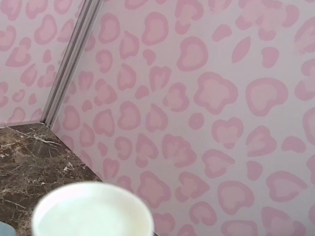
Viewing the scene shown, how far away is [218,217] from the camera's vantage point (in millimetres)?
690

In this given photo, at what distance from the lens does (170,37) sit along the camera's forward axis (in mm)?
713

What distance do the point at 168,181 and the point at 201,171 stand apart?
0.277ft

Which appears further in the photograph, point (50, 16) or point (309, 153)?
point (50, 16)

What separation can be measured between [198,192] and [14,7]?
0.567 m

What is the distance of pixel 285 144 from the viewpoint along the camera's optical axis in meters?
0.639

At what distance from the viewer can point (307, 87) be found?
623 millimetres

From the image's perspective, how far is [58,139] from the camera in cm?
77.2

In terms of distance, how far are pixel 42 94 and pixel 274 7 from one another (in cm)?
57.7

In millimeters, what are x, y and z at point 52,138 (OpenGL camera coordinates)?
(-293, -52, -766)

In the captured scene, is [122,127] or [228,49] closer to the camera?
[228,49]

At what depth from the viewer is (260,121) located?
65.2 cm

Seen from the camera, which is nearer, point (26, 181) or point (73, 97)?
point (26, 181)

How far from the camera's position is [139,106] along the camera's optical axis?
0.751 metres

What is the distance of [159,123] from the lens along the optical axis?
28.90 inches

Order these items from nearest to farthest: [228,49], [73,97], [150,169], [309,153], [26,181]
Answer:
[26,181], [309,153], [228,49], [150,169], [73,97]

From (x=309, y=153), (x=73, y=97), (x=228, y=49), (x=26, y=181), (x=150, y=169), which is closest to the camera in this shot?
(x=26, y=181)

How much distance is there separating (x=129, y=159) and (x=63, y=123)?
0.241 meters

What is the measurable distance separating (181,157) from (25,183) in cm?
36.4

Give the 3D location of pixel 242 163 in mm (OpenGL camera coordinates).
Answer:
(168, -92, -668)

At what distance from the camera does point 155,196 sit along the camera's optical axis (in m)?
0.745

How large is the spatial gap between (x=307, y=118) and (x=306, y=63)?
9.4cm

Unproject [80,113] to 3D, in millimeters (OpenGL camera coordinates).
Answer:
(-226, 12, -821)
